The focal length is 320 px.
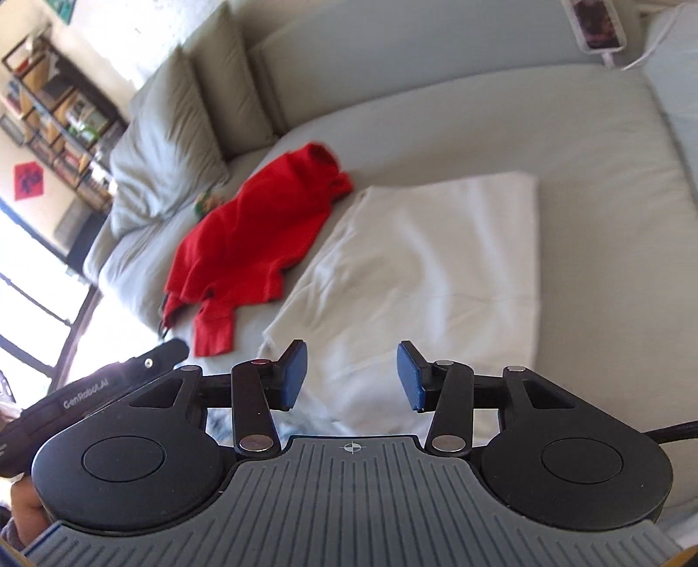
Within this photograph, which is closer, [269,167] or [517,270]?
[517,270]

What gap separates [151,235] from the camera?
0.925 meters

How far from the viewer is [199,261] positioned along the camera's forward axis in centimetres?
39.0

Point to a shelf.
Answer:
(52, 109)

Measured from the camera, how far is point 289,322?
29.0 cm

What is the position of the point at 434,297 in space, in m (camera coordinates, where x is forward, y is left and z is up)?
(0.248, -0.061, -0.016)

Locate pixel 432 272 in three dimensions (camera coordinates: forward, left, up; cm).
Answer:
(26.4, -6.3, 0.3)

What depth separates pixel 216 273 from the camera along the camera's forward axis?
400 millimetres

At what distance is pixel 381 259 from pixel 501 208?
12.3cm

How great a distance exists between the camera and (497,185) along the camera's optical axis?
300 mm

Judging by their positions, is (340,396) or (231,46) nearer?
(340,396)

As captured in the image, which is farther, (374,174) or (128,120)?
(128,120)

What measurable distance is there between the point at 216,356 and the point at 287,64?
2.339 feet

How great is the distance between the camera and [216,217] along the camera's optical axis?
40.9 centimetres

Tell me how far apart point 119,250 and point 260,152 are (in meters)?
0.753

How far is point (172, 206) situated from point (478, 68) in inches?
35.39

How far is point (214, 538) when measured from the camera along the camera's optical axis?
0.032 metres

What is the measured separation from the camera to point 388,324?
0.249m
